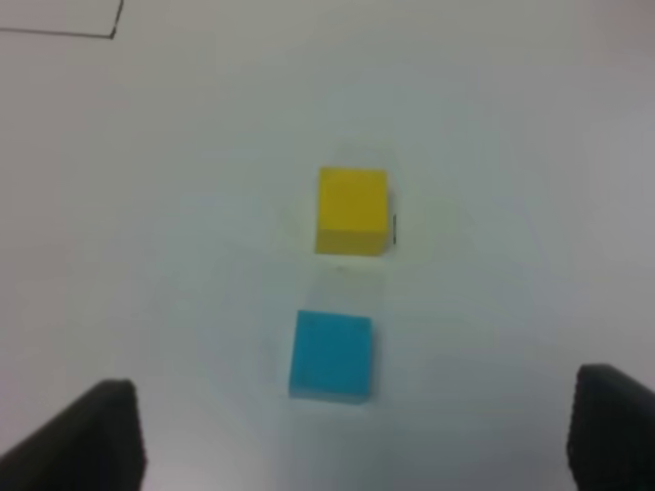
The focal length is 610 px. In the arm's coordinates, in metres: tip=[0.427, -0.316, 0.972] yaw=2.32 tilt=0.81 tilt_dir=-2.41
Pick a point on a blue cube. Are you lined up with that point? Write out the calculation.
Blue cube: at (330, 354)
Spot straight below the gripper: (326, 480)
Offset right in the picture ≈ 0.002 m
Offset up in the picture ≈ 0.056 m
Picture right, in the arm's axes = (cos(yaw), sin(yaw)) = (cos(2.32), sin(2.32)) = (-0.681, 0.732)
Picture up, in the arm's axes = (-sin(yaw), cos(yaw)) = (-0.732, -0.681)
Move = offset right × picture right + offset up × picture up = 0.002 × (-0.681, 0.732) + 0.056 × (-0.732, -0.681) = (-0.042, -0.037) m
New position = tip + move = (0.427, -0.316) + (-0.042, -0.037) = (0.385, -0.353) m
Length of the move = √((-0.042)² + (-0.037)²) = 0.056 m
Lined up (within 0.02 m)? 0.056 ≥ 0.02, so no
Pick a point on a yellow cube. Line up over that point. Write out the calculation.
Yellow cube: at (353, 210)
Spot straight below the gripper: (326, 480)
Offset right in the picture ≈ 0.015 m
Offset up in the picture ≈ 0.135 m
Picture right, in the arm's axes = (cos(yaw), sin(yaw)) = (cos(2.32), sin(2.32)) = (-0.681, 0.732)
Picture up, in the arm's axes = (-sin(yaw), cos(yaw)) = (-0.732, -0.681)
Move = offset right × picture right + offset up × picture up = 0.015 × (-0.681, 0.732) + 0.135 × (-0.732, -0.681) = (-0.109, -0.081) m
New position = tip + move = (0.427, -0.316) + (-0.109, -0.081) = (0.318, -0.397) m
Length of the move = √((-0.109)² + (-0.081)²) = 0.136 m
Lined up to begin with (within 0.02 m)? 0.136 ≥ 0.02, so no
